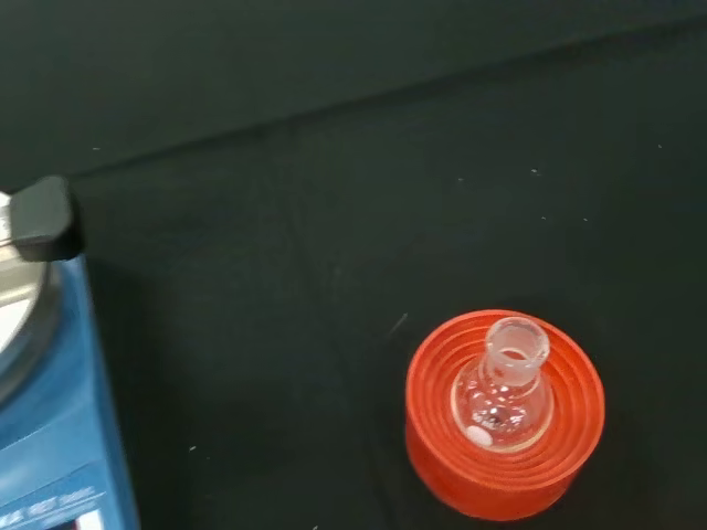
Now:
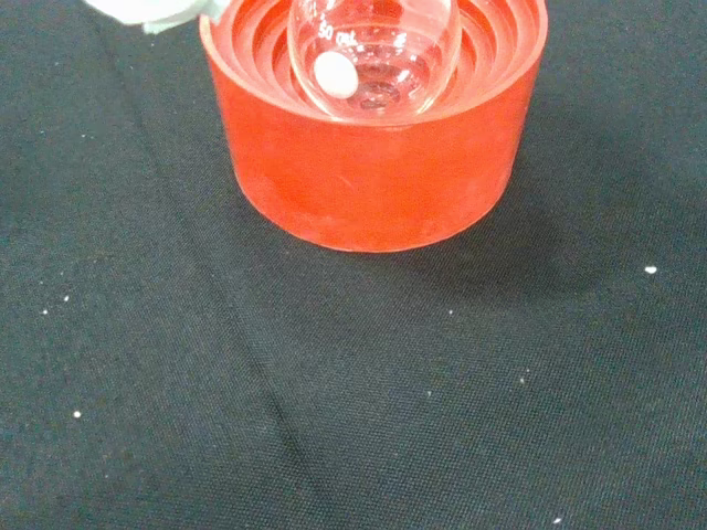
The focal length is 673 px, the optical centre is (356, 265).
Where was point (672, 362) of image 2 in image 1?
out of view
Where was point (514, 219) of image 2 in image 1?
[574, 509]
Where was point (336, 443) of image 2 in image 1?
out of view
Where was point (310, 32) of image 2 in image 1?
[467, 404]
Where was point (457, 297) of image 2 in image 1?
out of view
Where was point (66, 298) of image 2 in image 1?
[318, 527]
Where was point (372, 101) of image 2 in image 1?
[498, 446]
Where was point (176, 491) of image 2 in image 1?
out of view
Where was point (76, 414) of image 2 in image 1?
out of view
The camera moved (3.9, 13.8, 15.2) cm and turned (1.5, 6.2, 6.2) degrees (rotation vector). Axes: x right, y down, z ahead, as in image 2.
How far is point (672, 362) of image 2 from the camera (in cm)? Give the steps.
Same point in image 1: out of view, so can't triangulate
Depth by eye ≈ 17.5 cm
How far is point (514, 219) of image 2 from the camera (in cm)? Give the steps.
Same point in image 1: (574, 509)
Lens distortion: small
Without the rotation = (574, 509) rotated by (-1.5, -6.2, -6.2) degrees = (523, 501)
Disparity in y = 501 - 219 = 282 px
Pixels from centre = 501 - 265 = 236 px
Depth = (focal length * move down - pixels from centre * move ahead) / disparity = (673 * 13.8 - 236 * 15.2) / 282 = (9287.4 - 3587.2) / 282 = 5700.2 / 282 = 20.2 cm
